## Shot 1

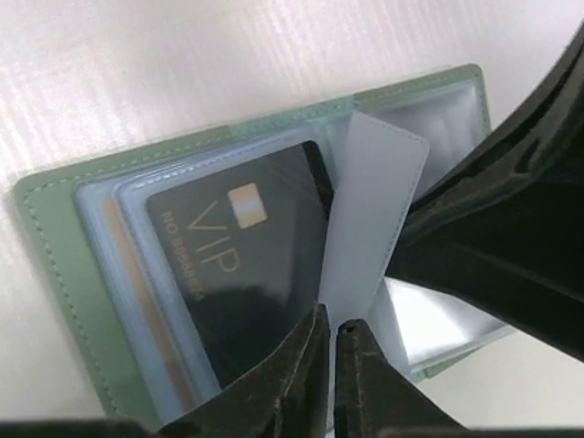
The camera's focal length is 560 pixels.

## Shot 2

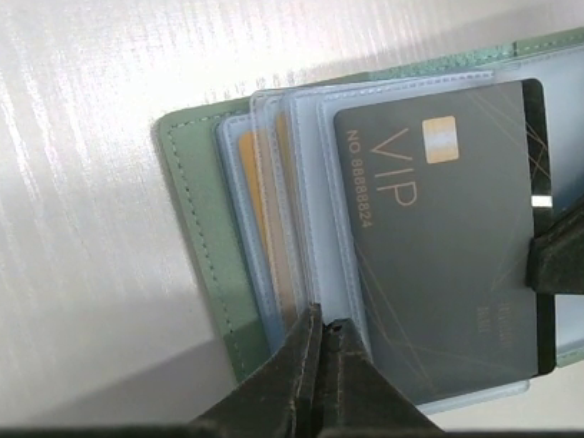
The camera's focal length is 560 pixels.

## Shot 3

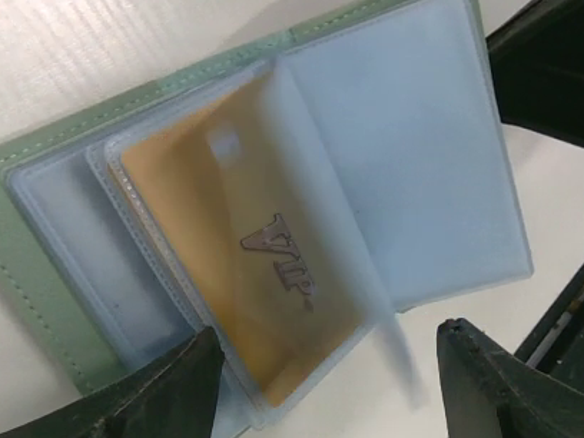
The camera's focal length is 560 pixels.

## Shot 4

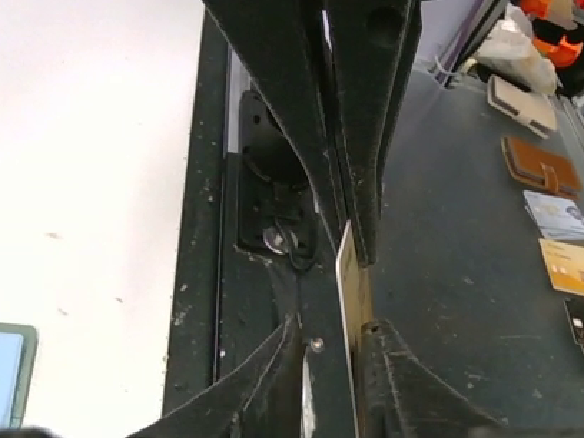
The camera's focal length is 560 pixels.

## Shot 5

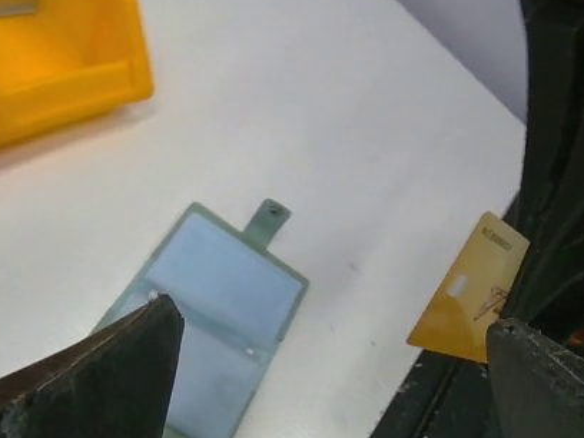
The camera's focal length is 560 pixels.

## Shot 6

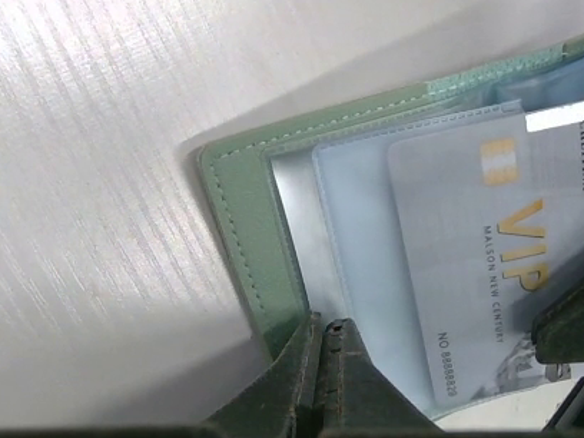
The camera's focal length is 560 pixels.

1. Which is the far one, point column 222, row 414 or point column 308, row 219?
Point column 308, row 219
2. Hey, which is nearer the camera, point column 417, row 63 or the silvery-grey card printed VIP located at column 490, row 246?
The silvery-grey card printed VIP located at column 490, row 246
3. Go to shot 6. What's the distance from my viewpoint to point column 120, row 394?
12.5 cm
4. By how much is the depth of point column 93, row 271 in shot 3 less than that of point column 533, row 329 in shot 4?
39.4 cm
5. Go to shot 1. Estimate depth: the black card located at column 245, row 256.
15.7 cm
